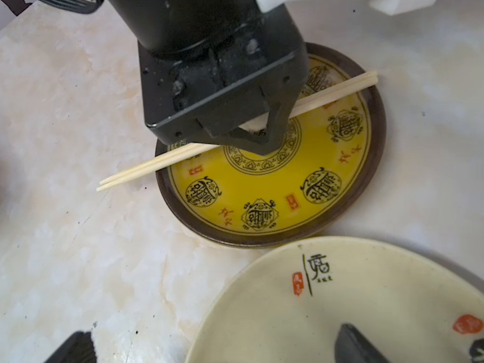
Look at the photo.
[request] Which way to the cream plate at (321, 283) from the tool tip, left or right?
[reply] right
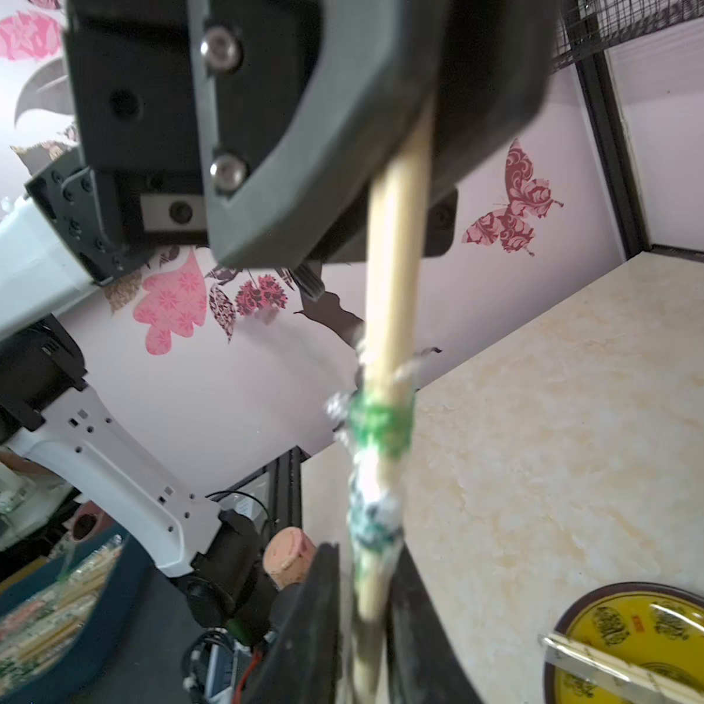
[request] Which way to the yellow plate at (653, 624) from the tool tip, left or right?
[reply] right
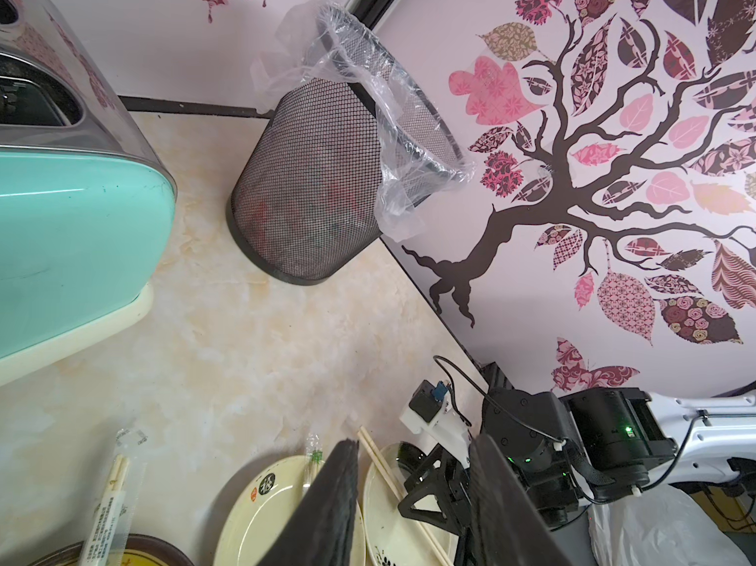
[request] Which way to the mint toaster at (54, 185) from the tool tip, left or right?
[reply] left
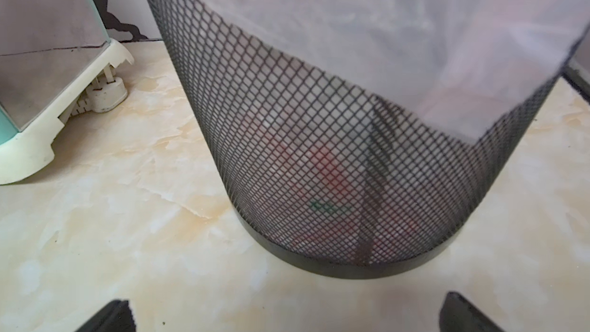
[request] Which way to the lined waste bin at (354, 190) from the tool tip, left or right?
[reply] right
